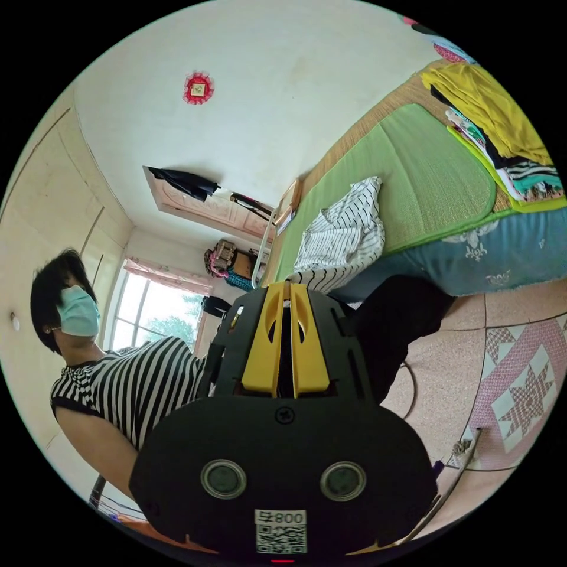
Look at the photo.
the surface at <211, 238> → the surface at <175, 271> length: 996 mm
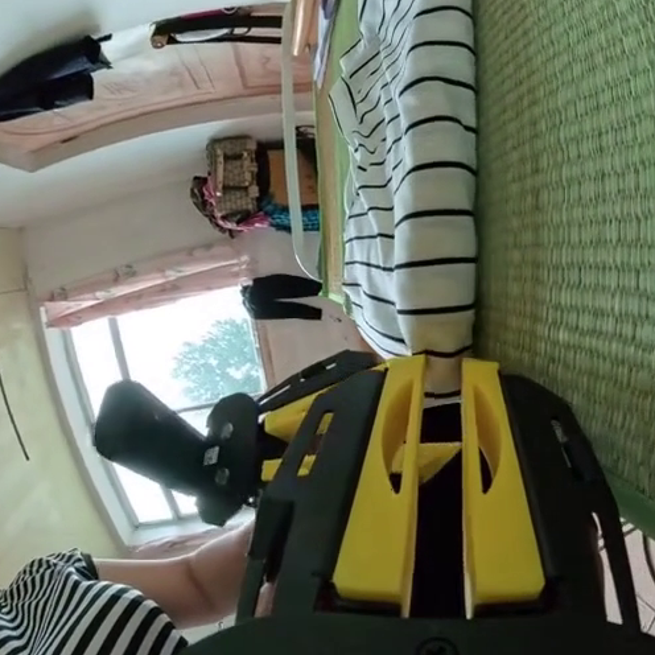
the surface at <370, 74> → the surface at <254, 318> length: 2830 mm
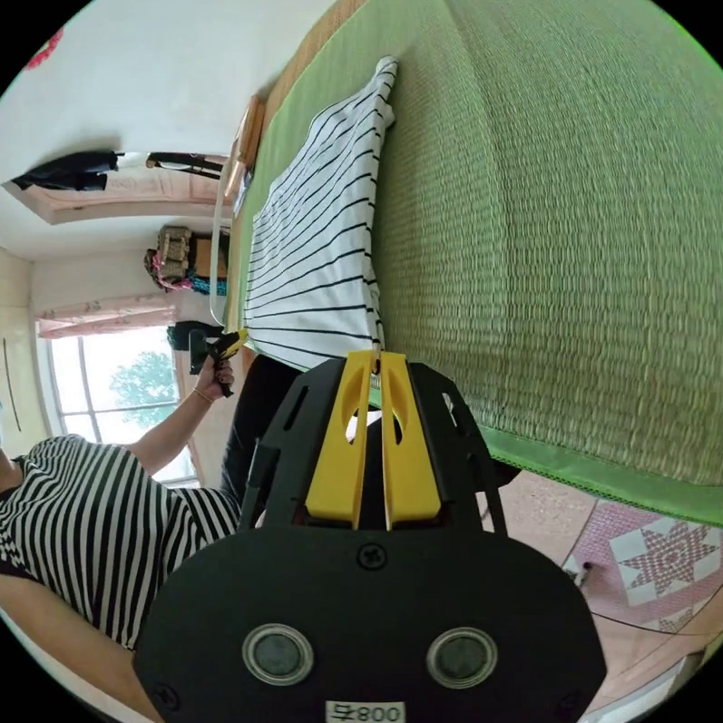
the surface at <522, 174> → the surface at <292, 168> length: 414 mm
